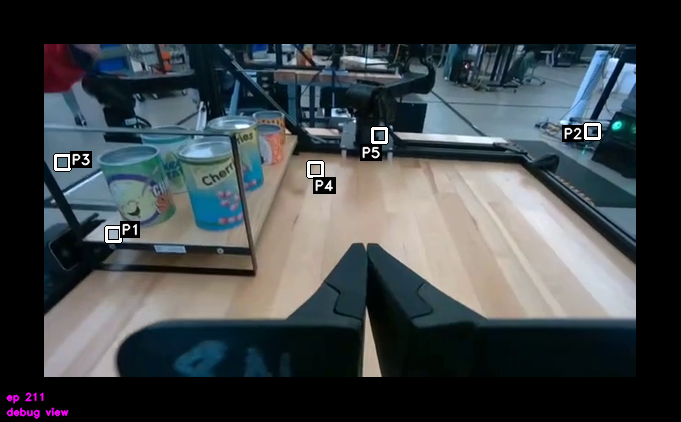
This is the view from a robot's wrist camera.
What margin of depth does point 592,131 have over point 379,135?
~284 cm
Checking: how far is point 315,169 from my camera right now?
~64 cm
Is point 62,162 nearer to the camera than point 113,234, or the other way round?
Point 113,234
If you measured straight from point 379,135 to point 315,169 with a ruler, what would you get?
~22 cm
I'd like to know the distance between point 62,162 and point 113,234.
~316 cm
